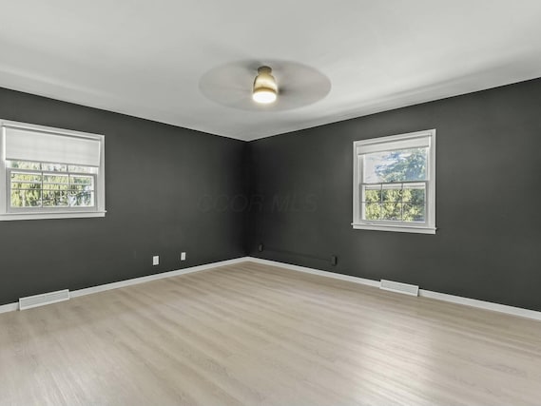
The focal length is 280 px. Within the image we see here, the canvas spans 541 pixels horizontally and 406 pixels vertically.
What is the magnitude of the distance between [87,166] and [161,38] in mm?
2302

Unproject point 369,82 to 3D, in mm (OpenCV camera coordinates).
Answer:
(1070, -1315, 3144)

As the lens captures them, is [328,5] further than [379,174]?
No

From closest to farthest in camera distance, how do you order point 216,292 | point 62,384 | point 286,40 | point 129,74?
point 62,384 → point 286,40 → point 129,74 → point 216,292

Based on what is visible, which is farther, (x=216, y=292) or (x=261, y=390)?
(x=216, y=292)

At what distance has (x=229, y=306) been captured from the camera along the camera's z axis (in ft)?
10.6

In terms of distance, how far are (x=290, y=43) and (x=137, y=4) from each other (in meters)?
1.15

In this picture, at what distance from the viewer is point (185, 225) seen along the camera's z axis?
15.7 ft

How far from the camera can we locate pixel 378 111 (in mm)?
4096

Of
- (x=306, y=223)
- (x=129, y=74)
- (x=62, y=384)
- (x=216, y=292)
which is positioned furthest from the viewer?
(x=306, y=223)

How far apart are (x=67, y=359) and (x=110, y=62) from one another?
254 cm

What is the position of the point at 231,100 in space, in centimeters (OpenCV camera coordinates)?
(-49, -129, 354)

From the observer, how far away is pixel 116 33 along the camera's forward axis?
7.00 feet

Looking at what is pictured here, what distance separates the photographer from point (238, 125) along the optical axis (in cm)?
480

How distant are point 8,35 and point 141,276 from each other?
3160 millimetres

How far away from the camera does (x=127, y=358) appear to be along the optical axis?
6.91 feet

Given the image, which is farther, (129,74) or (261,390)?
(129,74)

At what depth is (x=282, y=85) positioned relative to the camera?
312 centimetres

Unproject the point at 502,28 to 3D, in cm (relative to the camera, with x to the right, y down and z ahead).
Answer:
(171, -129, 218)

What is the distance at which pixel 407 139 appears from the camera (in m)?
3.86

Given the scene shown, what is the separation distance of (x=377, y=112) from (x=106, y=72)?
3451 mm

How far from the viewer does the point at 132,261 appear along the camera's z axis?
13.4 ft

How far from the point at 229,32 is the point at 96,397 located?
2.64m
